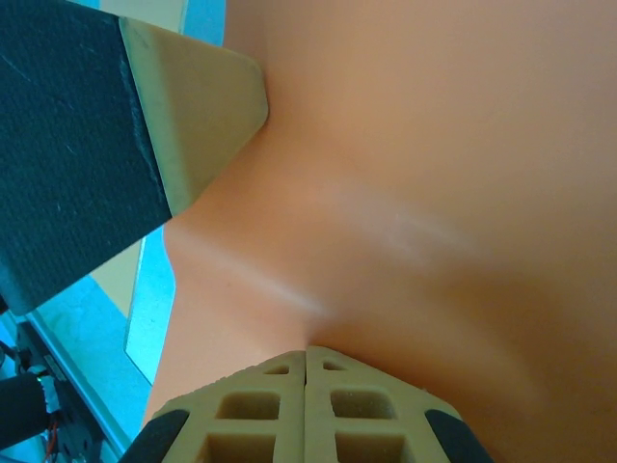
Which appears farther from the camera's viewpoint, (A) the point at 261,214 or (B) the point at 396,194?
(A) the point at 261,214

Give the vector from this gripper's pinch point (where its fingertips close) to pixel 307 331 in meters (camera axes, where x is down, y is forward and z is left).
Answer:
(-0.007, 0.005, 0.000)

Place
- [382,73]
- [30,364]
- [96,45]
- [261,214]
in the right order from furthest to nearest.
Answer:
[30,364] > [261,214] > [382,73] > [96,45]

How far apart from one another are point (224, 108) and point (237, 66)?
0.010 metres

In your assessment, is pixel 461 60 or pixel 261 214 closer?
pixel 461 60

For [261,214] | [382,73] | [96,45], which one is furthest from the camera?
[261,214]

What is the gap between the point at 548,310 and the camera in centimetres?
6.9

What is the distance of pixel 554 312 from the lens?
0.068 meters

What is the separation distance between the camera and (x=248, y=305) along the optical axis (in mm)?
109

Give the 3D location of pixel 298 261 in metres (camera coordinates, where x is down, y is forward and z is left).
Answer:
(0.008, 0.098, 0.002)

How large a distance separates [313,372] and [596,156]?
0.063 m

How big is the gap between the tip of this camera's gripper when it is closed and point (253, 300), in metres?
0.025

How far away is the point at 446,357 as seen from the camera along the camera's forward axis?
0.081m

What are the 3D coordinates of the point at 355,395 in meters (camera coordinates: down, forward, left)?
(0.032, 0.072, -0.009)

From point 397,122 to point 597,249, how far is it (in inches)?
1.67

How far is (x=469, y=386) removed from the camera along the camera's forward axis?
0.079 meters

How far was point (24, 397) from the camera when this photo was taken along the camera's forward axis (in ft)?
1.173

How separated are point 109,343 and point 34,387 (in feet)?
0.423

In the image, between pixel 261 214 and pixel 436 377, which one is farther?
pixel 261 214

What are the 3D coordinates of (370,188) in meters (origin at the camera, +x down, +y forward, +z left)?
(-0.009, 0.085, -0.014)

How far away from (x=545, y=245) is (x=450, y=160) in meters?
0.023

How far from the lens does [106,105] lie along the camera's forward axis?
0.061 meters

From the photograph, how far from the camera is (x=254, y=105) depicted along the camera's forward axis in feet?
0.291

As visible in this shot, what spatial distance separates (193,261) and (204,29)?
6.8 cm

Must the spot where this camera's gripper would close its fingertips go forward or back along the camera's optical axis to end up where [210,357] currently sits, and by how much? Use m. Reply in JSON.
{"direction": "forward", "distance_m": 0.028}

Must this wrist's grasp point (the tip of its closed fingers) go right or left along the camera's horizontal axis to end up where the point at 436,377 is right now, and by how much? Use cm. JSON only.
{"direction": "right", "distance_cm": 2.8}

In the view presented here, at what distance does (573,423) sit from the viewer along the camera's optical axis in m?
0.070
